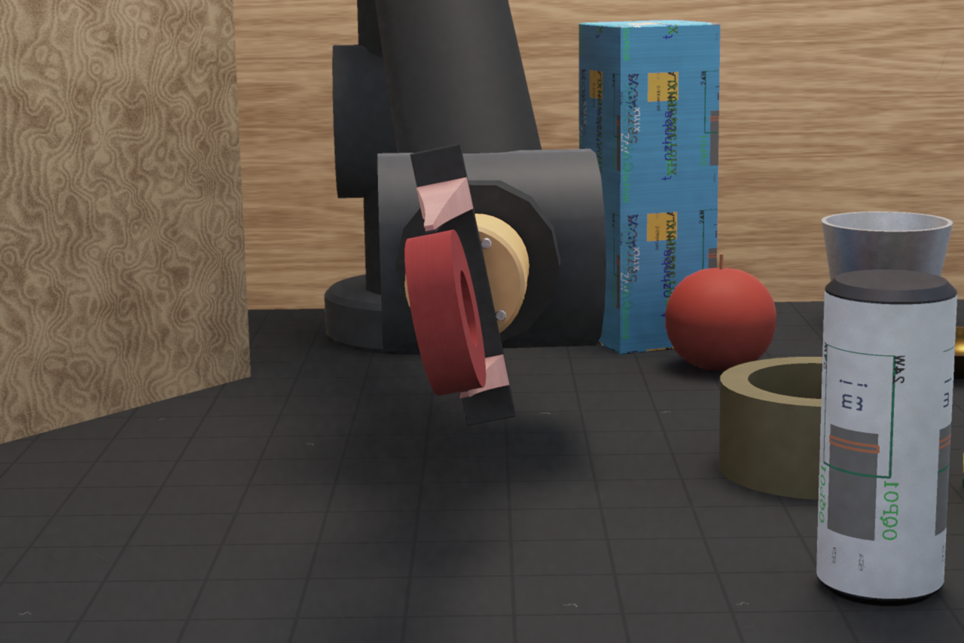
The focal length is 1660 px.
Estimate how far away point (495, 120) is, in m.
0.920
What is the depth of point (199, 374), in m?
1.057
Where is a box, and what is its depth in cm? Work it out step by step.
Pixel: (651, 164)
Edges: (649, 21), (649, 351)
Span in pixels = 351 − 21 = 330 px
Physical span ≈ 22.3 cm
Distance = focal length × physical span / span in pixels = 1660 × 22.3 / 330 = 112.2 cm
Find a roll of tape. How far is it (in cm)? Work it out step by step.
Pixel: (445, 312)
Edges: (429, 235), (460, 391)
Span in pixels = √((460 − 429)² + (391 − 235)²) = 159 px
Physical span ≈ 6.4 cm
Distance = focal length × physical span / span in pixels = 1660 × 6.4 / 159 = 66.8 cm
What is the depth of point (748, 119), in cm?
155.0
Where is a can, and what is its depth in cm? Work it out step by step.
Pixel: (886, 435)
Edges: (876, 604), (892, 270)
Span in pixels = √((892 − 876)² + (604 − 270)²) = 334 px
Physical span ≈ 13.9 cm
Distance = focal length × physical span / span in pixels = 1660 × 13.9 / 334 = 69.1 cm
